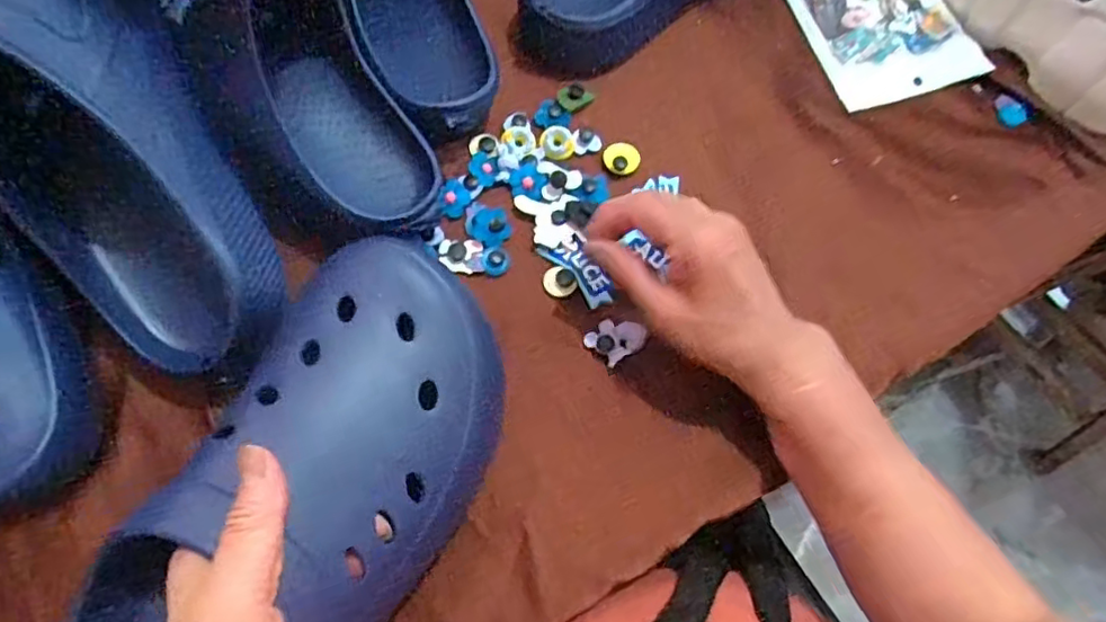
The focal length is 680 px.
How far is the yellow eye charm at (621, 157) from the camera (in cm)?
46.1
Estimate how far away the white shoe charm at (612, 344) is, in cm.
40.5
